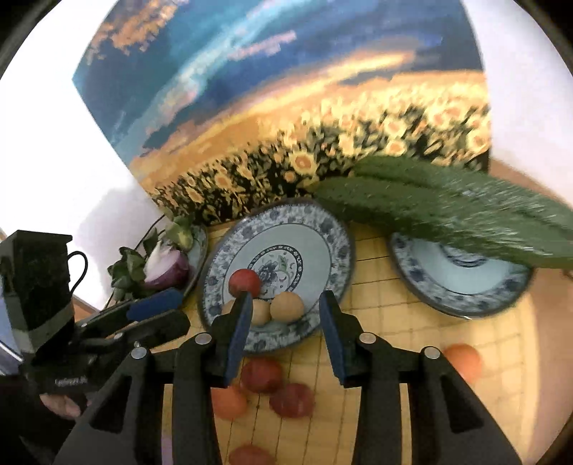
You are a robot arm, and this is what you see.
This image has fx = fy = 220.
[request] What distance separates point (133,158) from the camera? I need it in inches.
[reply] I'd estimate 10 inches.
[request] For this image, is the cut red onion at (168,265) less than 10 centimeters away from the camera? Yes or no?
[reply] no
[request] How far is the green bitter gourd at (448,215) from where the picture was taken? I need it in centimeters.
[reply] Close to 12 centimeters.
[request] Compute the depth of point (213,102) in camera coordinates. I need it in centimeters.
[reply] Roughly 19 centimeters from the viewpoint.
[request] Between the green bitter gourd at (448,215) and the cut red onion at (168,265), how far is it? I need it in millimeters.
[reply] They're about 281 millimeters apart.
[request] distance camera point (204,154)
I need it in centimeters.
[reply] Approximately 24 centimeters.
